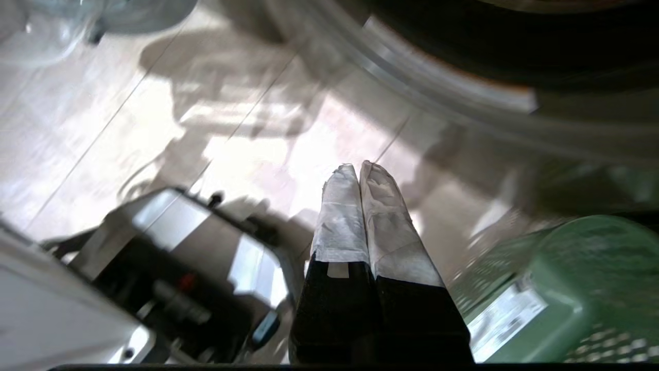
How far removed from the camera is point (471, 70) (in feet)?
1.302

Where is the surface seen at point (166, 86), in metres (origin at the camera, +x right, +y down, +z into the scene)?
(-0.454, -0.275, 0.915)

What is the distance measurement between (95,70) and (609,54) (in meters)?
1.188

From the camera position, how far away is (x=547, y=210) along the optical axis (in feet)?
1.967

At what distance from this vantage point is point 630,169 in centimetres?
34.0

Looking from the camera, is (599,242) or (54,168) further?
(54,168)

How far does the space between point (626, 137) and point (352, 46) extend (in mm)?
335

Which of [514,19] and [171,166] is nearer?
[514,19]

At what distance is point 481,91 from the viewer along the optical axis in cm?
40.7

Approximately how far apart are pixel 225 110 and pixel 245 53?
16.1 centimetres

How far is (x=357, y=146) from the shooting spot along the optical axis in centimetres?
78.5

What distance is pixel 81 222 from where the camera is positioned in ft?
2.972

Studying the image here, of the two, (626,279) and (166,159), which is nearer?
(626,279)

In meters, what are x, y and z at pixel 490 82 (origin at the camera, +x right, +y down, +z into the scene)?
(0.186, -0.122, 0.389)

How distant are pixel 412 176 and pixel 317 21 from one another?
0.403 metres

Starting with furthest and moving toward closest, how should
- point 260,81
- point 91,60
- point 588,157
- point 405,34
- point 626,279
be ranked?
point 91,60 > point 260,81 > point 626,279 > point 405,34 > point 588,157

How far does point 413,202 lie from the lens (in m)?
0.743

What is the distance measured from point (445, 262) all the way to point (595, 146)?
1.376ft

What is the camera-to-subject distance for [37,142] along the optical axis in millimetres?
984

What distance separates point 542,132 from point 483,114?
7.3 cm

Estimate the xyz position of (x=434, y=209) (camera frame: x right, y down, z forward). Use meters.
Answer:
(0.225, 0.051, 0.729)

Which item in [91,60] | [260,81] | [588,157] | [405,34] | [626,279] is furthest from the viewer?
[91,60]

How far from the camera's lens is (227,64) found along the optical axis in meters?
0.888
